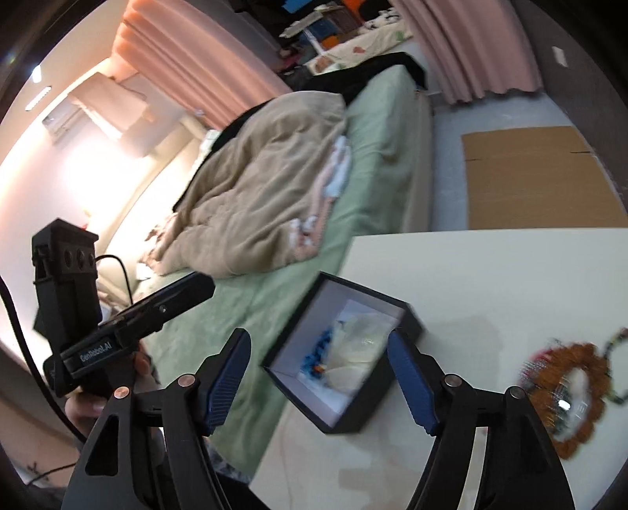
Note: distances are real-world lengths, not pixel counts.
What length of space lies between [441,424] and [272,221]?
0.391 metres

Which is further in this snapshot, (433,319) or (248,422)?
(248,422)

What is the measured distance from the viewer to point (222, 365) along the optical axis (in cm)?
8.3

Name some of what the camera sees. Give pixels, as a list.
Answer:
- brown bead bracelet (569,392)
- thin dark bead bracelet (616,353)

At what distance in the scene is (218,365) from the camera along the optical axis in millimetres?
83

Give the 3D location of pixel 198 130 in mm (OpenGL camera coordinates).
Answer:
(-1201, 1410, -1928)

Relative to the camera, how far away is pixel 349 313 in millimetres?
266

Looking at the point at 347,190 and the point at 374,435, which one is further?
the point at 347,190

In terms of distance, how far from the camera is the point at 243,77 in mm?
1367

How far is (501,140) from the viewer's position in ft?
2.476

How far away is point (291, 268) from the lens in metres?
0.387

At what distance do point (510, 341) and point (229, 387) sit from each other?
0.205 metres

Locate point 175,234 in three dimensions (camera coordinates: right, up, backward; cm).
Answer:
(-61.7, 15.5, -91.6)

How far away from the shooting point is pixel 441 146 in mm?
989

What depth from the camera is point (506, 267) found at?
178 mm

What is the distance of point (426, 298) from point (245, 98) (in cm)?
209.6

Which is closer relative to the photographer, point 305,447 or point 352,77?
point 305,447

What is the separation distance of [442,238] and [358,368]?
0.165 metres
